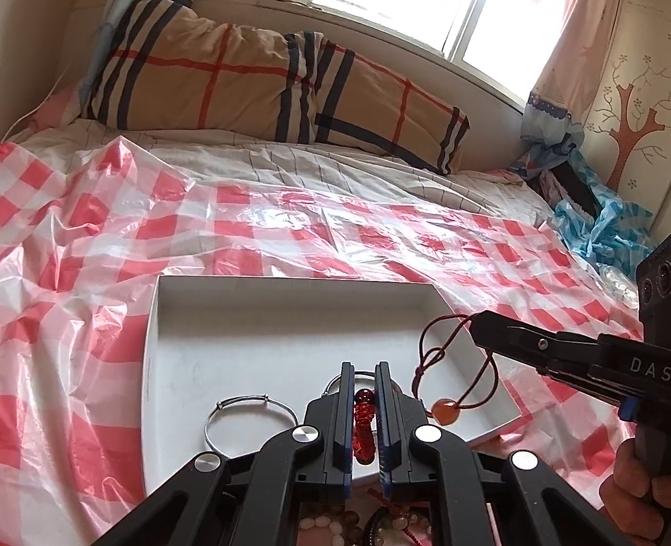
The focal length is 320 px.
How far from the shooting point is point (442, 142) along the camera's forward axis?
3.275ft

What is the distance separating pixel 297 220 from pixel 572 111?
1.360 metres

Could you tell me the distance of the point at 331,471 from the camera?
67 millimetres

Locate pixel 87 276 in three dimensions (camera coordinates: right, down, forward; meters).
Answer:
(-0.274, -0.002, 0.270)

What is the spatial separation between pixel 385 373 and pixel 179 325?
205 millimetres

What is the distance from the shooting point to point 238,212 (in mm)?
475

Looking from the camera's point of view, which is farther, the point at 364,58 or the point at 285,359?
the point at 364,58

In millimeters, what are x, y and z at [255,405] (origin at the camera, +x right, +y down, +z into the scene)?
(-60, 96, 212)

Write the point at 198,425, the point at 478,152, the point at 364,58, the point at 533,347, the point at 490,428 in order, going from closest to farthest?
the point at 533,347
the point at 198,425
the point at 490,428
the point at 364,58
the point at 478,152

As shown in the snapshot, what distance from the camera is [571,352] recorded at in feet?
0.348

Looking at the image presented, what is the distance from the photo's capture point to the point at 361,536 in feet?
0.481

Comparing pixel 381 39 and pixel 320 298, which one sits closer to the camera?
pixel 320 298

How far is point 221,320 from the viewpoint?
10.47 inches

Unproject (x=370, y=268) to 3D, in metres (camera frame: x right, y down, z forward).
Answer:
(0.047, -0.006, 0.423)

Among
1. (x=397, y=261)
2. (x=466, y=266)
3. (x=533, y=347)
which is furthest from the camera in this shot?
(x=466, y=266)

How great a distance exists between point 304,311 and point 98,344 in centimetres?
19.6

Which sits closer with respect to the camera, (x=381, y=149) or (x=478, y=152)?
(x=381, y=149)

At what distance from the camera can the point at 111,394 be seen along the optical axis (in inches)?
6.85

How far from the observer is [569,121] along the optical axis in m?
1.005

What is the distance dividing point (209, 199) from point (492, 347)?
474 millimetres

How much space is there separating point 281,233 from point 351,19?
865 mm

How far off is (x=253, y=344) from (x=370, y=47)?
1028 millimetres

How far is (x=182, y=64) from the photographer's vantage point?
58.7 centimetres
